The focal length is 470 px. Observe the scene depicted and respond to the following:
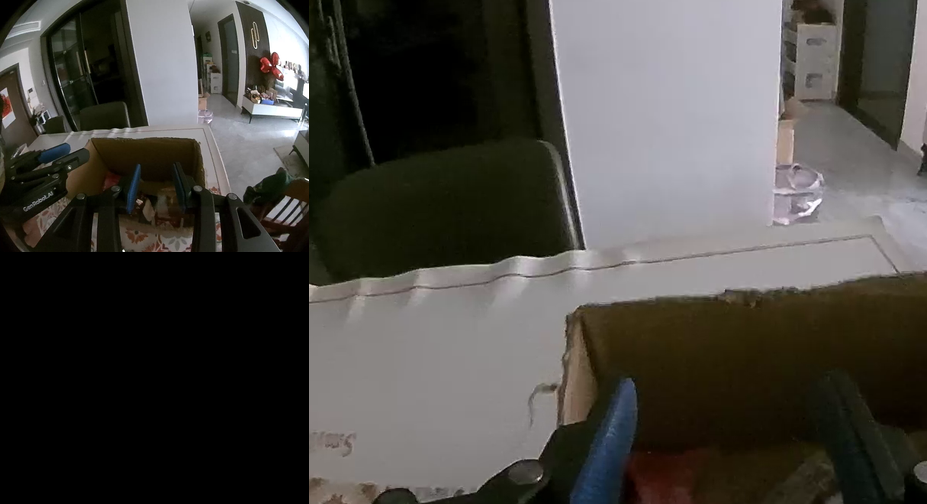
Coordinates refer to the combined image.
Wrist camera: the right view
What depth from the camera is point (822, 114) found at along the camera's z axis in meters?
2.935

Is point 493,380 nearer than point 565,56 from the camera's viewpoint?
Yes

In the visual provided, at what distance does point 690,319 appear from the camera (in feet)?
0.741

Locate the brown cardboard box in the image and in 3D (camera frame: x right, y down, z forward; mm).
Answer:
[795,348], at (93, 52, 234)

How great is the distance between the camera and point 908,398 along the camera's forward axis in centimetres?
25.9

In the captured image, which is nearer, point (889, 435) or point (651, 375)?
point (889, 435)

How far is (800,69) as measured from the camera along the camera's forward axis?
3.055m

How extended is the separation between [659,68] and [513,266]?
82.5 centimetres

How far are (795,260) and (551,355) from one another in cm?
27.4

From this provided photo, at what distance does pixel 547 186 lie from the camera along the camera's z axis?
0.577 metres

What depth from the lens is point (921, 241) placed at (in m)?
1.638

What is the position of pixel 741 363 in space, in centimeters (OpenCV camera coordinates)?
(6.5, 6.0, 24.1)

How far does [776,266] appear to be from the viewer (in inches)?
18.85

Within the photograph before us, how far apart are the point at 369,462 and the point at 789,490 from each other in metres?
0.341

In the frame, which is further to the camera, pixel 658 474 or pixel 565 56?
pixel 565 56

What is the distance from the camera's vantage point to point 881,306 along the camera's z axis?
215mm

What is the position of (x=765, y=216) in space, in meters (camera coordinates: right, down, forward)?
(0.463, -0.113, 1.436)

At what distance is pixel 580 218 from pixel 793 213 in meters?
0.746
